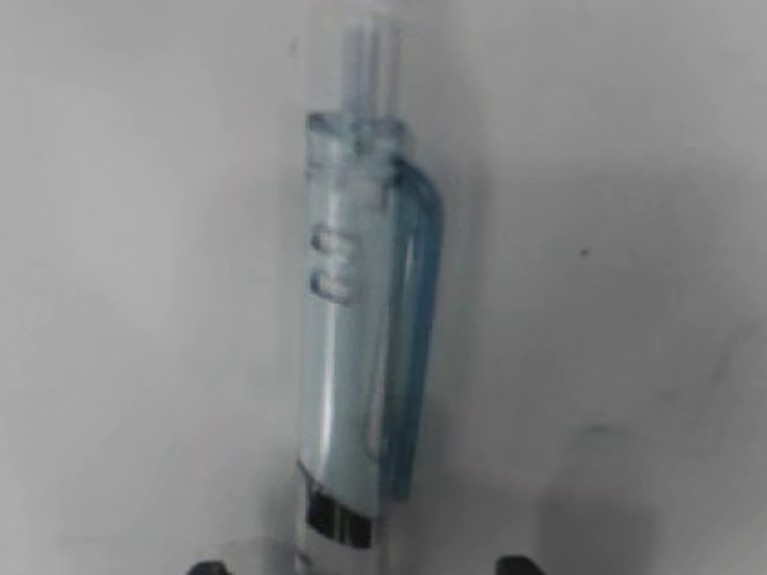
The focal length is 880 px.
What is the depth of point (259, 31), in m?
0.097
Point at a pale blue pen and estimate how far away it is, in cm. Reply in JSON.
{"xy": [373, 207], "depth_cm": 9.6}
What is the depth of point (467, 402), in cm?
11.4
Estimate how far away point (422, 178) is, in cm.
9.9
